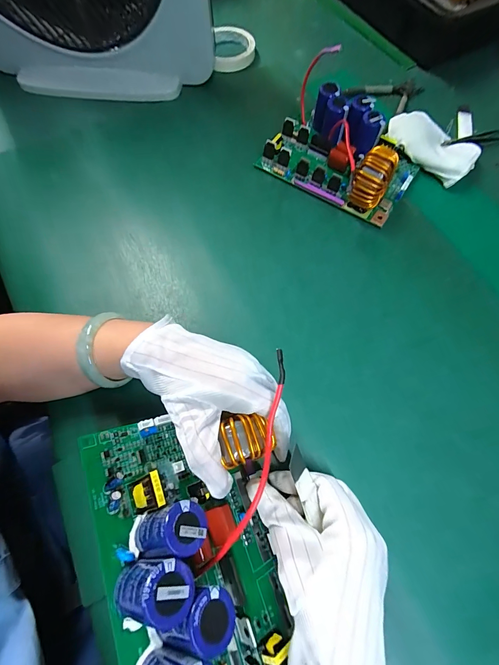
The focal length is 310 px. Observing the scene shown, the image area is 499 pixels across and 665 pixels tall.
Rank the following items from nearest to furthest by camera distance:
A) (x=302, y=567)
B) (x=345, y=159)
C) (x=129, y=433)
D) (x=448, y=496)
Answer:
(x=302, y=567) → (x=129, y=433) → (x=448, y=496) → (x=345, y=159)

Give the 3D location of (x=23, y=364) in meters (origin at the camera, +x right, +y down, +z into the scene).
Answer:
(-0.204, 0.028, 0.277)

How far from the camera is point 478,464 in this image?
0.975 ft

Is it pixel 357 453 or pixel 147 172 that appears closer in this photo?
pixel 357 453

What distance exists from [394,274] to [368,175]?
120 millimetres

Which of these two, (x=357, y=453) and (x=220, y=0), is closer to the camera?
(x=357, y=453)

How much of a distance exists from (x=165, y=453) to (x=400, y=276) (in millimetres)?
322

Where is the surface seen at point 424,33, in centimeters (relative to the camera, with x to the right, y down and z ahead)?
(26.9, -46.0, 47.3)

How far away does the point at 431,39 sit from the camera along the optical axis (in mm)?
479

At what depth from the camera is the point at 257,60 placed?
531 mm

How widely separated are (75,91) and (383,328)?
22.38 inches

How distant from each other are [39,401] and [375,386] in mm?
347

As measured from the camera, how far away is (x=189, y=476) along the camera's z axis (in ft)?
0.840

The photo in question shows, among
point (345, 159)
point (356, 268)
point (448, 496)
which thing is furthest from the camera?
point (345, 159)

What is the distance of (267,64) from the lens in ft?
1.734

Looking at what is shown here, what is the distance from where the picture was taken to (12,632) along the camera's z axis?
9.76 inches

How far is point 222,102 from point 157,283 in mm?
323

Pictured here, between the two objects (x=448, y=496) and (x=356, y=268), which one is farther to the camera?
(x=356, y=268)

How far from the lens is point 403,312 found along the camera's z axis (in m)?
0.356

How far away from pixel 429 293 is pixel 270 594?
13.46 inches

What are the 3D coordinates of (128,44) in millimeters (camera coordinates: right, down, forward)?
(-173, -412, 442)

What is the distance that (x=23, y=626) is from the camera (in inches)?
10.03

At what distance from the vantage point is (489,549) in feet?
0.893
